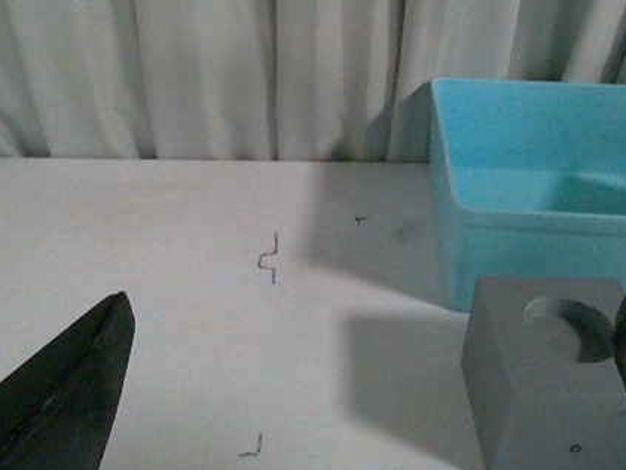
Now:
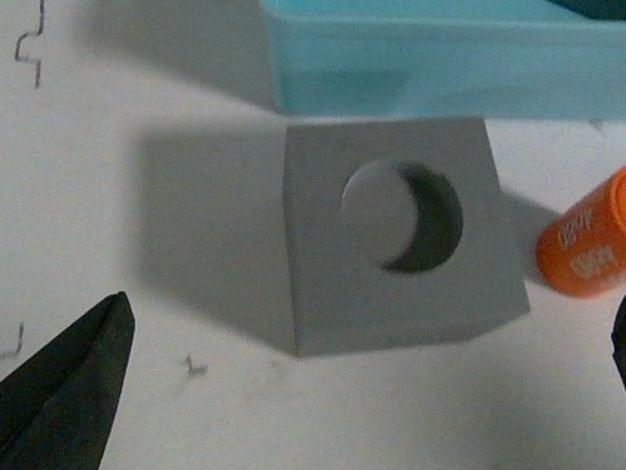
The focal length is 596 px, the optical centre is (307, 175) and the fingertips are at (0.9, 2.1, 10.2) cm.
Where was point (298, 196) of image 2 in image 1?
[492, 311]
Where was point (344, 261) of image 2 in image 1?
[533, 351]
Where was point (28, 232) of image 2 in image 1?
[267, 373]
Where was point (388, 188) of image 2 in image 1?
[554, 323]
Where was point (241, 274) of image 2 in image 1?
[433, 414]
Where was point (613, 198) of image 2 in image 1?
out of view
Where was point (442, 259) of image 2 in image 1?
[607, 357]
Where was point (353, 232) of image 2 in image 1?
[536, 340]
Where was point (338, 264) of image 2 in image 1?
[529, 352]
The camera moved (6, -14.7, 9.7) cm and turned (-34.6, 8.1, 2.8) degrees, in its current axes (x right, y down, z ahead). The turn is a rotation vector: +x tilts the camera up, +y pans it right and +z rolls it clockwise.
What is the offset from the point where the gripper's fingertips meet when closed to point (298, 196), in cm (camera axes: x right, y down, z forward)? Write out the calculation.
In image 1: (492, 311)
Lens distortion: small
Without the rotation = (492, 311) rotated by (34.6, -8.1, -2.8) degrees = (405, -69)
Disparity in y = -69 - 196 = -265 px
Pixels from centre = -69 - 175 = -244 px
Depth = (focal length · move down - pixels from centre · move ahead) / disparity = (596 · (-14.7) - (-244) · 9.7) / (-265) = (-8761.2 - (-2366.8)) / (-265) = -6394.4 / (-265) = 24.1 cm
Right of the camera = (x - centre x) · depth / focal length = (298 - 307) · 24.1 / 596 = -0.4 cm
Down from the camera = (y - centre y) · depth / focal length = (196 - 175) · 24.1 / 596 = 0.8 cm
From the fingertips = (right, down, depth) - fingertips = (-0.4, 0.8, 24.1) - (0.9, 2.1, 10.2) = (-1.3, -1.3, 13.9) cm
Is that point where the fingertips would close? no
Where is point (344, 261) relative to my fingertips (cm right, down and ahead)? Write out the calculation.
In image 1: (533, 351)
Lens distortion: small
Without the rotation = (533, 351) rotated by (34.6, -8.1, -2.8) degrees = (440, -30)
Disparity in y = -30 - 261 = -291 px
Pixels from centre = -30 - 175 = -205 px
Depth = (focal length · move down - pixels from centre · move ahead) / disparity = (596 · (-14.7) - (-205) · 9.7) / (-291) = (-8761.2 - (-1988.5)) / (-291) = -6772.7 / (-291) = 23.3 cm
Right of the camera = (x - centre x) · depth / focal length = (344 - 307) · 23.3 / 596 = 1.4 cm
Down from the camera = (y - centre y) · depth / focal length = (261 - 175) · 23.3 / 596 = 3.4 cm
From the fingertips = (right, down, depth) - fingertips = (1.4, 3.4, 23.3) - (0.9, 2.1, 10.2) = (0.5, 1.3, 13.1) cm
Is that point where the fingertips would close? no
